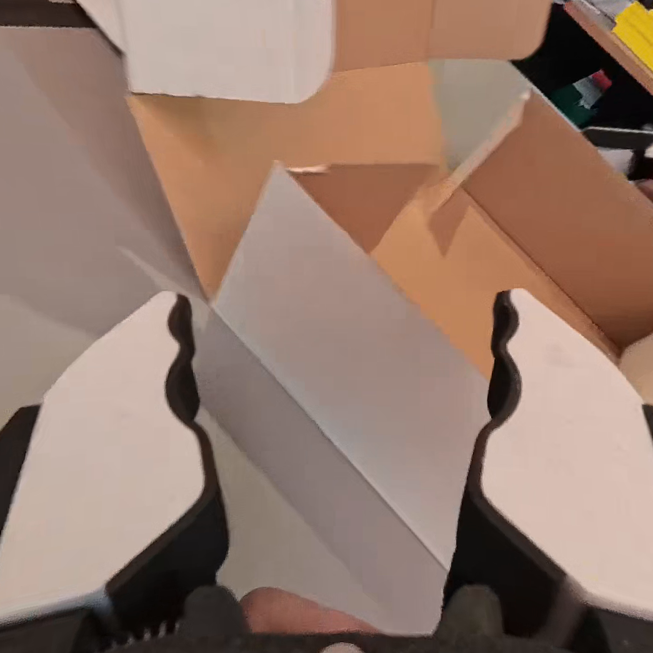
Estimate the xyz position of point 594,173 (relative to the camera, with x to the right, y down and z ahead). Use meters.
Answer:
(0.219, -0.124, 0.397)

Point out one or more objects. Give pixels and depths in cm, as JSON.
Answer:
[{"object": "cardboard box", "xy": [561, 247], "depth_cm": 43.7}]

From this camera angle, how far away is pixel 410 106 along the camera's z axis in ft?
1.378

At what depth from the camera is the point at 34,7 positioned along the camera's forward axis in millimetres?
332

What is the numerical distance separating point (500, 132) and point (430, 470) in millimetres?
252

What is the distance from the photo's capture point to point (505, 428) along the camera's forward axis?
0.265 feet

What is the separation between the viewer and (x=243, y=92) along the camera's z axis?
0.695ft

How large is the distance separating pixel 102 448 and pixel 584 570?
7.0 cm

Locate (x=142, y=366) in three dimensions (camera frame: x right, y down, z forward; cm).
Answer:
(-3.4, 0.7, 9.8)

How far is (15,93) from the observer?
0.941ft

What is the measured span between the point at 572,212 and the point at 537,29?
0.525 feet

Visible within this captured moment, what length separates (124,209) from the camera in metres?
0.277

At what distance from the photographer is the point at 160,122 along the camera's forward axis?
0.806 feet

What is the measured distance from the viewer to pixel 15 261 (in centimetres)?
23.2
